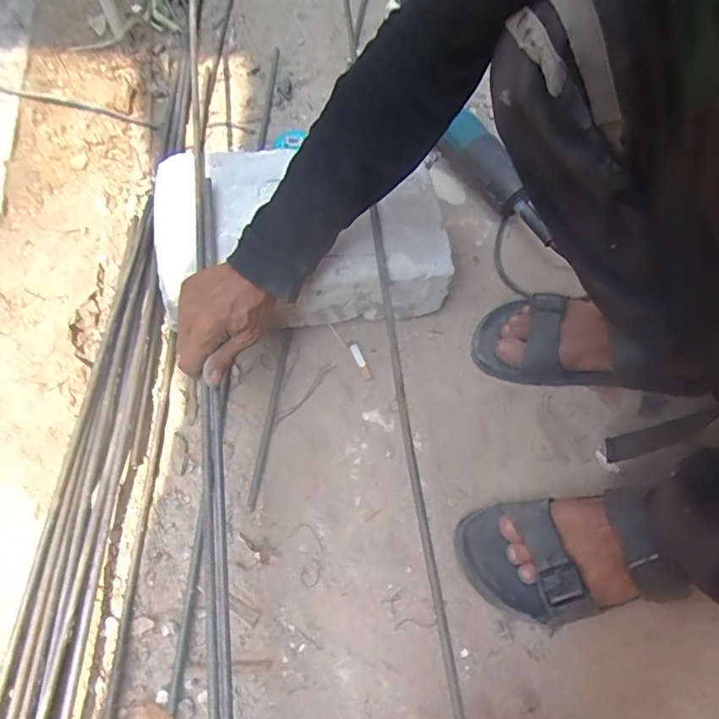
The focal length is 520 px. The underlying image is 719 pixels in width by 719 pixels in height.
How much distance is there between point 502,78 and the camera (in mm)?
340

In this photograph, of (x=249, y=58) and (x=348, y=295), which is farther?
(x=249, y=58)

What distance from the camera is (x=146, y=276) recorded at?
0.655 m

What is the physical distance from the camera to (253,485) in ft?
1.819

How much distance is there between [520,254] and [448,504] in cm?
35.5

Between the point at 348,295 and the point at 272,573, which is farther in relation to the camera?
the point at 348,295

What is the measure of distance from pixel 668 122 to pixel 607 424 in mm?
368

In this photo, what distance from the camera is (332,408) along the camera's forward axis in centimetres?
60.1

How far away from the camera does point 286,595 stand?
51.1cm

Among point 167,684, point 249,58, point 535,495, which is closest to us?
point 167,684

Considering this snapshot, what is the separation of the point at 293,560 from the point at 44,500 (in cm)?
24.5

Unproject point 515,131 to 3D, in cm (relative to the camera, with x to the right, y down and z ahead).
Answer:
(10.7, -15.7, 36.1)

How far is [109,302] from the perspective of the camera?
2.105ft

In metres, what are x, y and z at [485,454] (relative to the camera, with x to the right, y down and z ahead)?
(0.138, 0.105, 0.576)

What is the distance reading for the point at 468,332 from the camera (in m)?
0.644

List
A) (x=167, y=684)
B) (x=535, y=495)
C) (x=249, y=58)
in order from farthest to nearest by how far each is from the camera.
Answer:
(x=249, y=58)
(x=535, y=495)
(x=167, y=684)

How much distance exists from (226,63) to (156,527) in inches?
29.87

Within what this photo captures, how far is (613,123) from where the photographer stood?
1.033ft

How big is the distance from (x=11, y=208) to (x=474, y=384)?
0.628 m

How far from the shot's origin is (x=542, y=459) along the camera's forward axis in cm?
57.5

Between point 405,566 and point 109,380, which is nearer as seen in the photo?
point 405,566

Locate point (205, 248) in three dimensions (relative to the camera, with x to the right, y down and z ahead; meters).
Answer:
(-0.163, -0.118, 0.554)

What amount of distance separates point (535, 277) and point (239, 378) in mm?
401
